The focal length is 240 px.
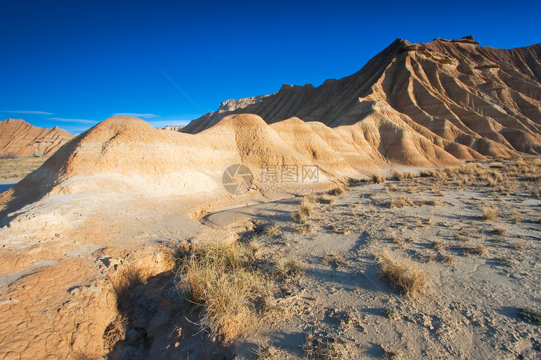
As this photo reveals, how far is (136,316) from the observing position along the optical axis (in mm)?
4504

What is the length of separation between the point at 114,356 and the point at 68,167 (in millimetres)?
8104

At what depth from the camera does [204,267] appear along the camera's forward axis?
4562 mm

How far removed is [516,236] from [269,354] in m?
6.77

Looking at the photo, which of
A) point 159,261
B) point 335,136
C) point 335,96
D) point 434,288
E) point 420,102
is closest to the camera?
point 434,288

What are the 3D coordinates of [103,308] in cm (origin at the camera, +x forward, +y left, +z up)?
(421, 288, -222)

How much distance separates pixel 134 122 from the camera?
12.1m

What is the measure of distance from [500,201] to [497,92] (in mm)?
46097

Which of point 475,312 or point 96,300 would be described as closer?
point 475,312

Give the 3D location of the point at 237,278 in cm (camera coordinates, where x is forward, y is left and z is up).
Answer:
(387, 52, -157)

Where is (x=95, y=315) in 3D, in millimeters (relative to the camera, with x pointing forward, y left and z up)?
(4008, 2873, -2228)

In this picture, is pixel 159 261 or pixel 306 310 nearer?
pixel 306 310

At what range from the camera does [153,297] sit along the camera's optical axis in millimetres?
4832

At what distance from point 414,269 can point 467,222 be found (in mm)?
4685

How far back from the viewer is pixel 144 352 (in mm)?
3842

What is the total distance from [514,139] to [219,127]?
41527mm

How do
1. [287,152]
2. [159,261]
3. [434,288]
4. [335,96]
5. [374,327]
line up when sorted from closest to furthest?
[374,327], [434,288], [159,261], [287,152], [335,96]

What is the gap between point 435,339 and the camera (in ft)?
9.80

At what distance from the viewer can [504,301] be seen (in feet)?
11.8

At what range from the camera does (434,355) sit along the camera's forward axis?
2.77 m

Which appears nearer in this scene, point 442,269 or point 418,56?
point 442,269

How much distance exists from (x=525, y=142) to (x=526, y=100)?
14.1 metres

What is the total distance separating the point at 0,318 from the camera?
3.40m
